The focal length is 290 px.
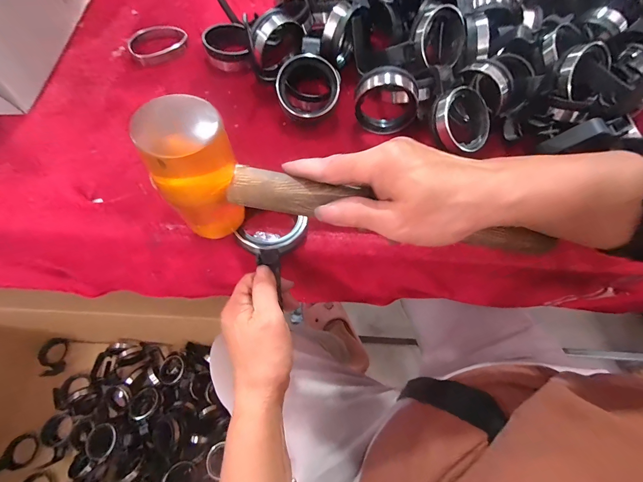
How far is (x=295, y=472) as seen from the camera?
297mm

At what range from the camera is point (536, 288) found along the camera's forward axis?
1.161ft

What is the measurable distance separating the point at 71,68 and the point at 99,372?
780 mm

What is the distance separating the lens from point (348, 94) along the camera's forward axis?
36.5 centimetres

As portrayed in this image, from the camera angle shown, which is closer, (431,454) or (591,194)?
(591,194)

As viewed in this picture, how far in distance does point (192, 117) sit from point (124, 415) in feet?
3.02

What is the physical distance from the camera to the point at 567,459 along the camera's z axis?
15.4 cm

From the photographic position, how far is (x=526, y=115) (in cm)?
36.2

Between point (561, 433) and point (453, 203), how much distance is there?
14.4 centimetres

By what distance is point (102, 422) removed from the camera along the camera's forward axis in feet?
2.46

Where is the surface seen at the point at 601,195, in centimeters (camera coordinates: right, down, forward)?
(15.5, -2.5, 16.1)

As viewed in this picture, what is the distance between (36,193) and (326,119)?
30.9 centimetres

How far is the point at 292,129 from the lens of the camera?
35.2 centimetres

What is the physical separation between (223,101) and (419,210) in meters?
0.31

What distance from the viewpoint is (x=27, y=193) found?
0.28 m

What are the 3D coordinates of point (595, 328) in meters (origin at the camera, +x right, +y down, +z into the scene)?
(0.967, 0.310, 1.025)

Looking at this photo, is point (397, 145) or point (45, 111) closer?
point (397, 145)

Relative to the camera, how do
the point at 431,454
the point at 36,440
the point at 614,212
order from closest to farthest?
the point at 614,212
the point at 431,454
the point at 36,440

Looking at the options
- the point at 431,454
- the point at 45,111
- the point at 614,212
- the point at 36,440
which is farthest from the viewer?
the point at 36,440

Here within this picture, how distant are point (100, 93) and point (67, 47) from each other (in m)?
0.11

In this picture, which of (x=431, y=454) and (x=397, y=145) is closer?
(x=397, y=145)

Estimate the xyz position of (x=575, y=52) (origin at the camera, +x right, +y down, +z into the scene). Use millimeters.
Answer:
(302, -225, 346)

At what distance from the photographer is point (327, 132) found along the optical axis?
0.35 m
